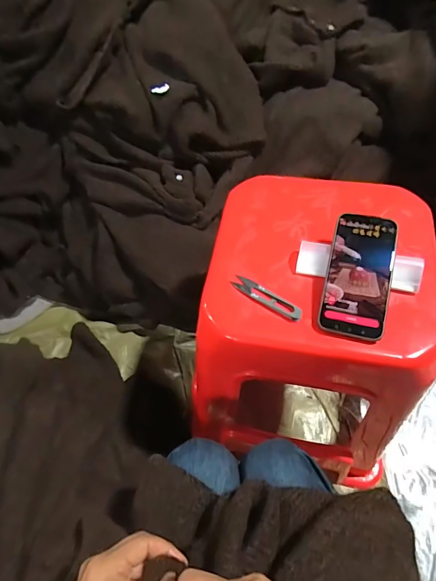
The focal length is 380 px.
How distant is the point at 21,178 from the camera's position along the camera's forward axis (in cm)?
96.6

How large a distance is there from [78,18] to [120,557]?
42.15 inches

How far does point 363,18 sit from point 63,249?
0.961 m

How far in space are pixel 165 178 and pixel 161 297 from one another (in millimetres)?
291

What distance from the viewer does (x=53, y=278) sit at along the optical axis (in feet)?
3.590

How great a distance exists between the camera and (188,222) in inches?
34.41

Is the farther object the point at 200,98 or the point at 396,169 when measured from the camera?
the point at 396,169

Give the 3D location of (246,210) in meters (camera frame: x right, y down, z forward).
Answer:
(0.044, -0.121, 0.574)

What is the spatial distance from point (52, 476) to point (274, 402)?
47.7cm

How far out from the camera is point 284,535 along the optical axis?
399 mm

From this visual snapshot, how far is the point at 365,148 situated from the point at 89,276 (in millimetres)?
790

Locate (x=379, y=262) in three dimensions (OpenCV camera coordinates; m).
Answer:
(0.199, -0.034, 0.463)

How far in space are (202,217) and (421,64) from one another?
24.19 inches

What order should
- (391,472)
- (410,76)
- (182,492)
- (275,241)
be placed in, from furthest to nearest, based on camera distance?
(410,76) → (391,472) → (275,241) → (182,492)

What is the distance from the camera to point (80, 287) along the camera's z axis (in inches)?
40.23

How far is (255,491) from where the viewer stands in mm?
408

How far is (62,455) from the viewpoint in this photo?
687 millimetres

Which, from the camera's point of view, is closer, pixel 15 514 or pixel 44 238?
pixel 15 514

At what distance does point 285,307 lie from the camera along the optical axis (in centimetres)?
46.9

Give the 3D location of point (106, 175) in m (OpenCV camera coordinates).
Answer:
(-0.267, -0.274, 0.909)

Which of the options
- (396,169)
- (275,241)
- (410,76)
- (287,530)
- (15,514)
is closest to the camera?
(287,530)

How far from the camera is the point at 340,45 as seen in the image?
0.947 m

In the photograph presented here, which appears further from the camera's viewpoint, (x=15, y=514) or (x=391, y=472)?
(x=391, y=472)
